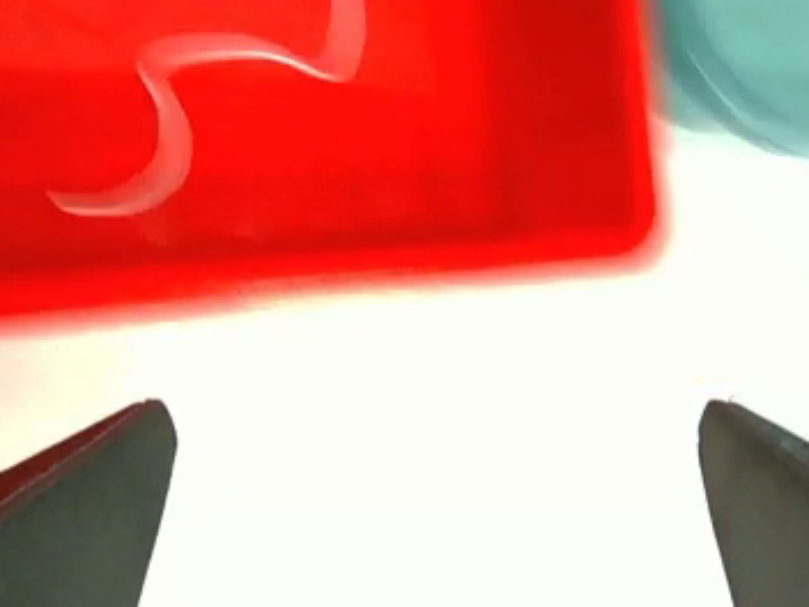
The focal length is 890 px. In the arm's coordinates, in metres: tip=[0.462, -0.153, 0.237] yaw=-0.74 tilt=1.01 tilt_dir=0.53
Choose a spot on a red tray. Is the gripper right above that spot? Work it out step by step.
Red tray: at (51, 49)
Where the gripper would land: (168, 402)
Error right in the picture ≈ -0.044 m
Error up in the picture ≈ 0.129 m
Picture right, in the arm's axes = (cos(yaw), sin(yaw)) = (cos(-0.74), sin(-0.74)) = (0.738, -0.674)
Picture up, in the arm's axes = (-sin(yaw), cos(yaw)) = (0.674, 0.738)
Move = error right × picture right + error up × picture up = -0.044 × (0.738, -0.674) + 0.129 × (0.674, 0.738) = (0.054, 0.125) m
New position = tip + move = (0.462, -0.153) + (0.054, 0.125) = (0.516, -0.028) m
Distance to move = √(0.054² + 0.125²) = 0.136 m
Lined up (within 0.02 m)? 0.136 ≥ 0.02, so no
